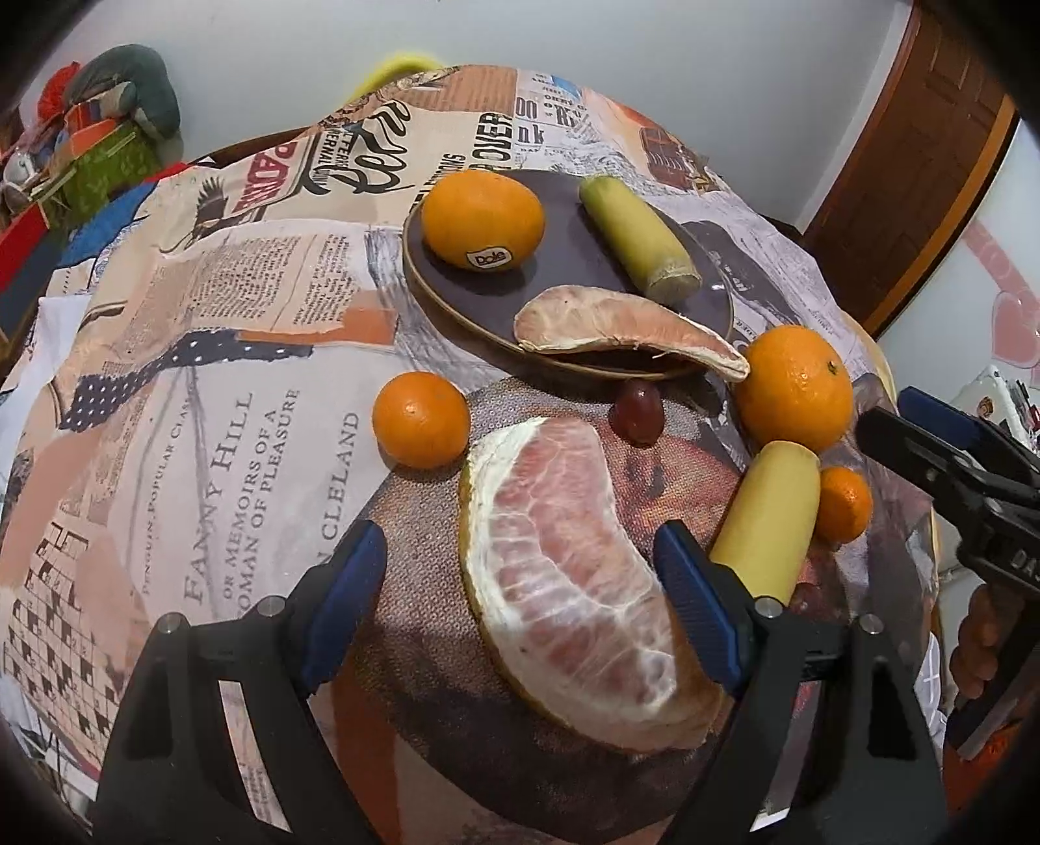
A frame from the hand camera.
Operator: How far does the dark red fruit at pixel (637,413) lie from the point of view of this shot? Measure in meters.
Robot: 0.15 meters.
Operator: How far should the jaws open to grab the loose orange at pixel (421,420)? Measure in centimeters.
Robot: 3 centimeters.
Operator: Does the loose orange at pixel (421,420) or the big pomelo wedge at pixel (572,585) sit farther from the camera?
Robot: The loose orange.
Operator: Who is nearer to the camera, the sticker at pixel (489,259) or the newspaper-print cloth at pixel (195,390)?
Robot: The newspaper-print cloth.
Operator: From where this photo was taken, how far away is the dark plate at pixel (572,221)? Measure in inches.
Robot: 10 inches.
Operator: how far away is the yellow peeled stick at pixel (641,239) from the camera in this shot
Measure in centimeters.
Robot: 20 centimeters.
